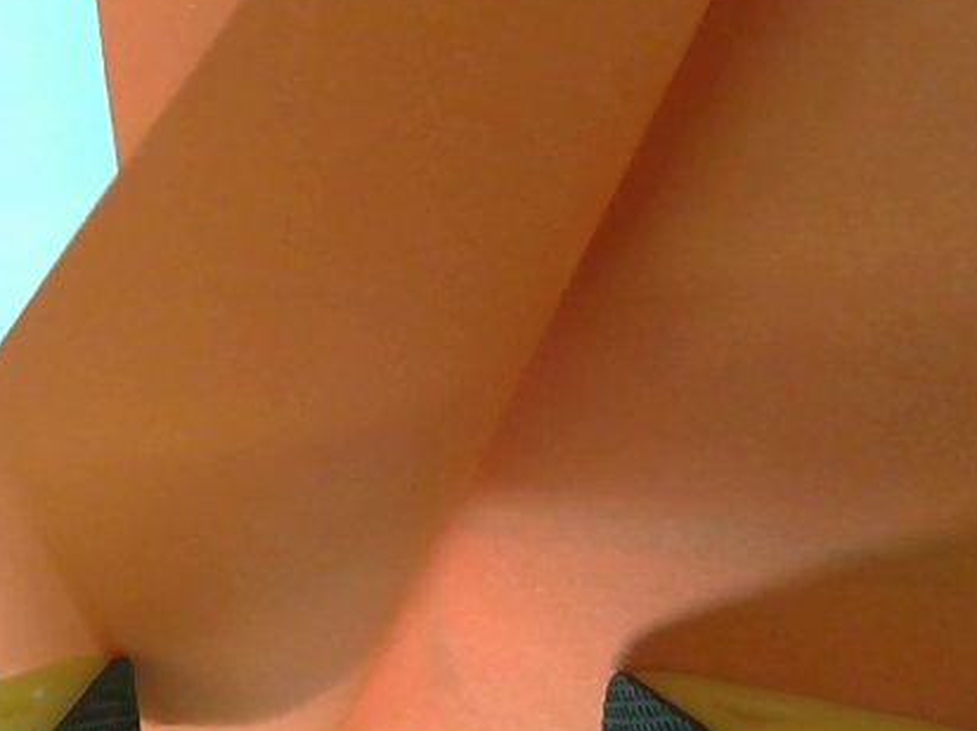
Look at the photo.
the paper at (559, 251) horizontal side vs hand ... Right
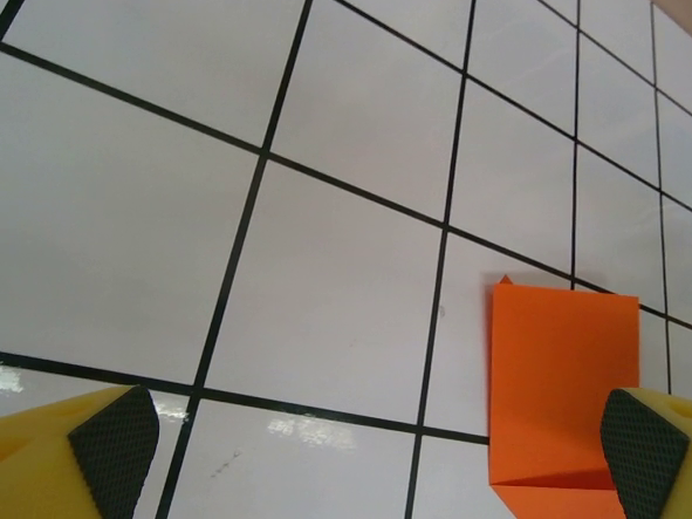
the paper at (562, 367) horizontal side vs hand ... Right
